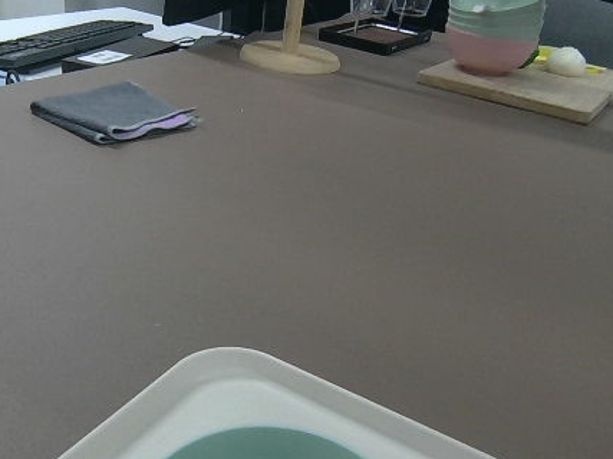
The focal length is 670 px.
Between the spot at pixel (269,60) and the spot at pixel (170,167), the one closer to the camera is the spot at pixel (170,167).
The spot at pixel (270,303) sits 41cm from the camera.
The z-distance from the camera to the spot at pixel (32,36) is 124cm.
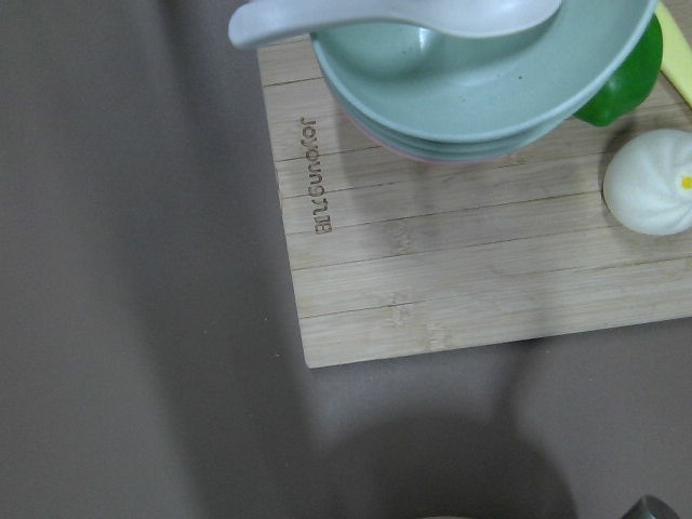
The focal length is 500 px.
Between the spot at pixel (636,431) and the spot at pixel (464,98), the one closer to the camera is the spot at pixel (464,98).
The spot at pixel (27,345) sits 34cm from the camera.
The z-distance from the camera to the spot at pixel (473,208) is 31cm.
